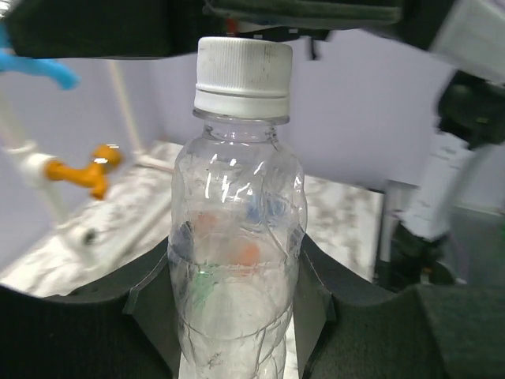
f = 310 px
Input: How wide does the hand have to open to take the cap near <242, 74>?
Options: 6.1 cm | 0.6 cm | 1.3 cm | 2.8 cm
Output: 2.8 cm
Input: camera to the bottle distance pls
Options: 9.3 cm | 15.0 cm
Output: 9.3 cm
Input: What's the camera's distance to the cap near <242, 74>?
Options: 1.6 cm | 2.8 cm | 4.9 cm | 8.6 cm
Output: 8.6 cm
